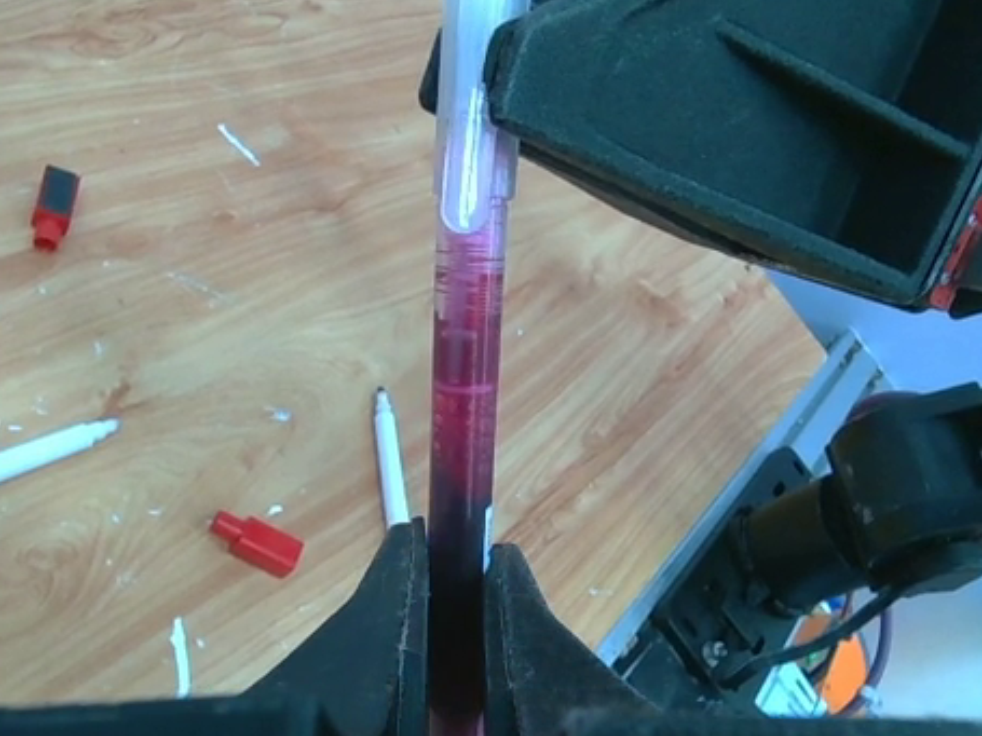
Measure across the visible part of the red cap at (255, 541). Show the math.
Actual span ≈ 3.5 cm
Endpoints: (212, 520), (297, 563)
Span in pixels = √((297 − 212)² + (563 − 520)²) = 95 px
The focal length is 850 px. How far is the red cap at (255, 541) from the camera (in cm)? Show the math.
Depth = focal length × actual span / span in pixels = 850 × 3.5 / 95 = 31.3 cm
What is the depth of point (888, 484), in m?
0.39
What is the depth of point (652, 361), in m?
0.52
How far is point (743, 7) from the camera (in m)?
0.12
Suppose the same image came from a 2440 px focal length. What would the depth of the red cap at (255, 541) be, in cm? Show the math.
Depth = focal length × actual span / span in pixels = 2440 × 3.5 / 95 = 89.9 cm
